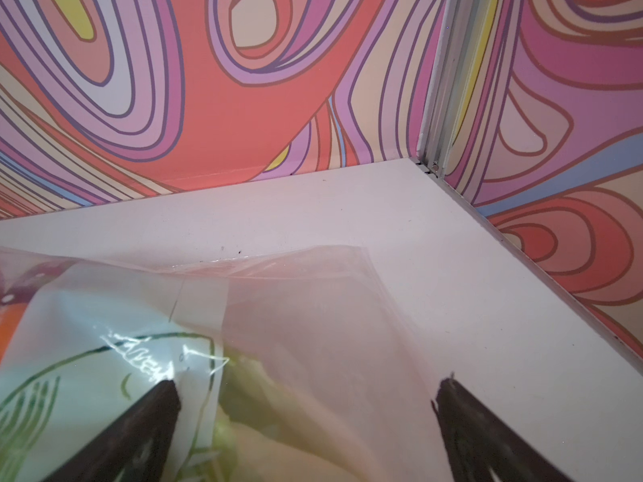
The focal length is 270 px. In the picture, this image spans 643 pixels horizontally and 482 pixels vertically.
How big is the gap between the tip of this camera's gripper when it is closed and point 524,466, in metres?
0.06

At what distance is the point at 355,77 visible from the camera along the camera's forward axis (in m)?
0.38

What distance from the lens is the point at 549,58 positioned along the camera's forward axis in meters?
0.28

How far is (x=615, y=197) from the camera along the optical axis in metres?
0.24

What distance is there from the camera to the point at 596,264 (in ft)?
0.88

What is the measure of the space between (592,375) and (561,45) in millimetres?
270

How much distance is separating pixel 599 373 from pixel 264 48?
1.424ft

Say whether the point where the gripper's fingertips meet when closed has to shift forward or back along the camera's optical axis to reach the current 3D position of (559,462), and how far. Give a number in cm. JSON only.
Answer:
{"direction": "forward", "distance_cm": 6.3}

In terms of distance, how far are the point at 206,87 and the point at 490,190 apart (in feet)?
1.32

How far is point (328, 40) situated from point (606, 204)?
33.9 centimetres

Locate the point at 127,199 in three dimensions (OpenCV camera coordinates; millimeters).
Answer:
(-304, -62, 406)

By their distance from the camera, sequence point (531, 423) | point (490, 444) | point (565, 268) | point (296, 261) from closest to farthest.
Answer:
point (490, 444), point (531, 423), point (296, 261), point (565, 268)

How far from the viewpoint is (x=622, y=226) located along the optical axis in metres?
0.24

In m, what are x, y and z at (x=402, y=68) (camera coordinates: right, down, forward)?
(0.114, -0.230, 0.390)

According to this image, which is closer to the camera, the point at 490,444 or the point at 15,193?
the point at 490,444

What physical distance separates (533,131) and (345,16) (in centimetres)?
25.5

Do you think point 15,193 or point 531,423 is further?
point 15,193

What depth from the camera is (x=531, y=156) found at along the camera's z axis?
312 mm

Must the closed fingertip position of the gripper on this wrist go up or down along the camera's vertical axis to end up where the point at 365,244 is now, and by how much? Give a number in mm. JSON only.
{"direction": "up", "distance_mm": 47}

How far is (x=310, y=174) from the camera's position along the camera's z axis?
15.96 inches

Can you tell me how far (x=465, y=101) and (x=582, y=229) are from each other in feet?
0.71

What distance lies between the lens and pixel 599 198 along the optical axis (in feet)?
0.84

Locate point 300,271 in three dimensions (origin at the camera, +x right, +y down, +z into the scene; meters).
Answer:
(-0.022, 0.028, 0.264)

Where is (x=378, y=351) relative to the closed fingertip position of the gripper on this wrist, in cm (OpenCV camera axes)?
(4.8, 2.7, 11.0)

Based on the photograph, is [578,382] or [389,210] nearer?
[578,382]

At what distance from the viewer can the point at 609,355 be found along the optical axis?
0.657 ft

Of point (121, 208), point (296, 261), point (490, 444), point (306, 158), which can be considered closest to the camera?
point (490, 444)
